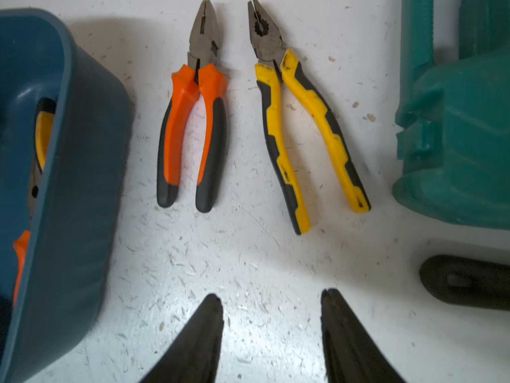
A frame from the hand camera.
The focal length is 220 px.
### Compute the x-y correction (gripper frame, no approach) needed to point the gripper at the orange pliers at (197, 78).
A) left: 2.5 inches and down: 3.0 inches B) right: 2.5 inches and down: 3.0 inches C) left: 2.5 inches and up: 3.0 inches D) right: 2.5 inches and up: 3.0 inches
C

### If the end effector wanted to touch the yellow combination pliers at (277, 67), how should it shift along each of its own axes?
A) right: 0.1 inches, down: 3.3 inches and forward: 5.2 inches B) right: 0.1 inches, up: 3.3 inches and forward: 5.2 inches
B

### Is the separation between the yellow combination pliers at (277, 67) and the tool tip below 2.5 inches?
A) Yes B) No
B

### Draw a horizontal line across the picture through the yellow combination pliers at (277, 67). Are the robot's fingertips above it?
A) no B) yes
A

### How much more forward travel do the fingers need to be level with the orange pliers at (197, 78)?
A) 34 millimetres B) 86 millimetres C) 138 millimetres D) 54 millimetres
C

